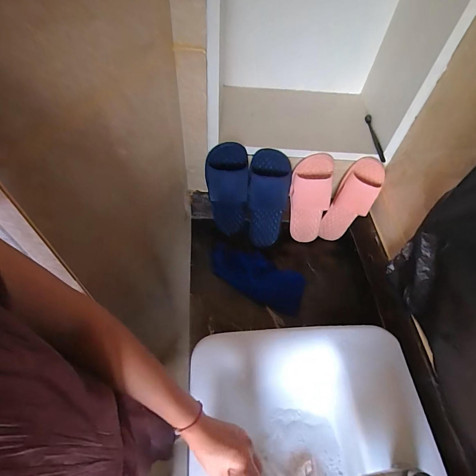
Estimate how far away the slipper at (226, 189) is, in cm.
83.0
